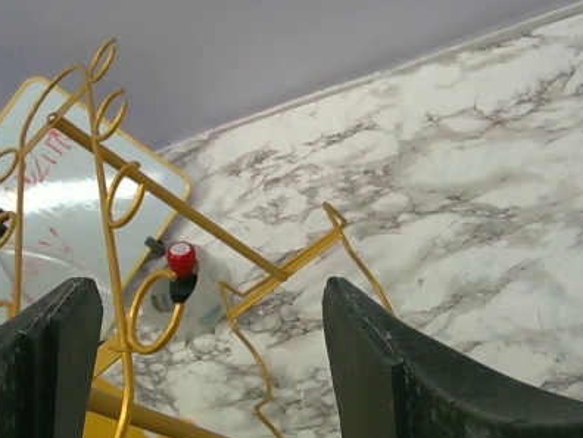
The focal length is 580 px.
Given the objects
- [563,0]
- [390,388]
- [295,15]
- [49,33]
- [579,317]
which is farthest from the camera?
[49,33]

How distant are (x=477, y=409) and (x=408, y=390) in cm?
1.5

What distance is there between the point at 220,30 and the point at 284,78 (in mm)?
114

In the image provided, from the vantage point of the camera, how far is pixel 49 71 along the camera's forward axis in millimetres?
830

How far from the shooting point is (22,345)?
3.66 inches

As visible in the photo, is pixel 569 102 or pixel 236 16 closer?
pixel 569 102

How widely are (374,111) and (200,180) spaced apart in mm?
278

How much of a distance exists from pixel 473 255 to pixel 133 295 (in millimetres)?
464

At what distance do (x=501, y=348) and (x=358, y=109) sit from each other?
1.168 feet

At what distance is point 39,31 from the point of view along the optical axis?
761mm

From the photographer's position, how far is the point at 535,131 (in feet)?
1.888

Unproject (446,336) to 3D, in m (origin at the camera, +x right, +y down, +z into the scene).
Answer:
(0.134, 0.103, 0.520)

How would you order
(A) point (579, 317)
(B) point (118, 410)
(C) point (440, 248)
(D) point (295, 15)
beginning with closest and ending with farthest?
(B) point (118, 410), (A) point (579, 317), (C) point (440, 248), (D) point (295, 15)

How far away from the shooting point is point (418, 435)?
7.5 centimetres

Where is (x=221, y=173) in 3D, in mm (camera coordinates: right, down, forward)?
(-102, -66, 827)

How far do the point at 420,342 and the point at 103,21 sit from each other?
74.3cm

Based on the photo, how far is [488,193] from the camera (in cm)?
57.0

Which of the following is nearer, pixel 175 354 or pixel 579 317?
pixel 579 317

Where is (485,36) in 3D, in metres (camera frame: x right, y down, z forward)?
(0.217, -0.207, 0.674)

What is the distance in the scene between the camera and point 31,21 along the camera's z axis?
0.743m

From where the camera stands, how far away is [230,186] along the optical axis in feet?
2.621

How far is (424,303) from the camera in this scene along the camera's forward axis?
547mm

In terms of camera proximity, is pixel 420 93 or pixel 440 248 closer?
pixel 440 248
